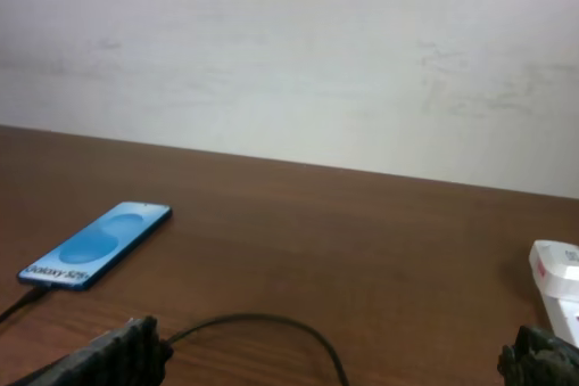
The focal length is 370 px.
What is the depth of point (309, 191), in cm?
55.7
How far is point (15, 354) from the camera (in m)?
0.286
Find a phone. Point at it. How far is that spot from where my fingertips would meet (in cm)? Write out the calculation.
Where the fingertips would meet: at (338, 339), depth ≈ 9.5 cm
Phone: at (71, 268), depth ≈ 36.5 cm
Ahead = object depth - fingertip depth = 36.5 - 9.5 = 27.0 cm
Right of the fingertips ≈ -26.7 cm
Down from the fingertips ≈ 3.0 cm
Straight-line distance = √(ahead² + right² + down²) = √(27.0² + (-26.7)² + 3.0²) = 38.1 cm
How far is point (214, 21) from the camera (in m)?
0.575
